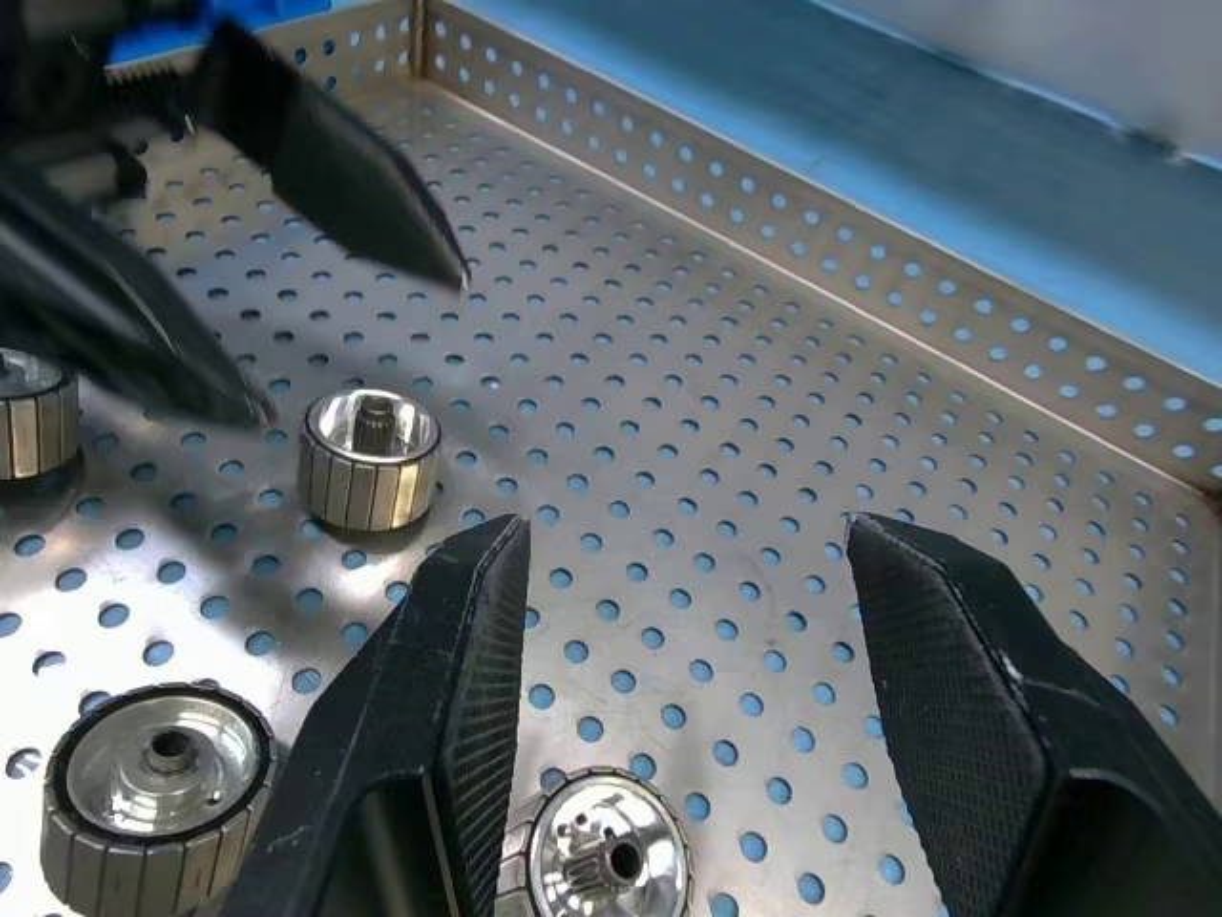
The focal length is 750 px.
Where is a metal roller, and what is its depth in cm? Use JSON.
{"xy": [367, 478], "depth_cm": 19.2}
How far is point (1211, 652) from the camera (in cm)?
23.4
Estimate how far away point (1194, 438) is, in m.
0.28
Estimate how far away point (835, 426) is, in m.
0.27
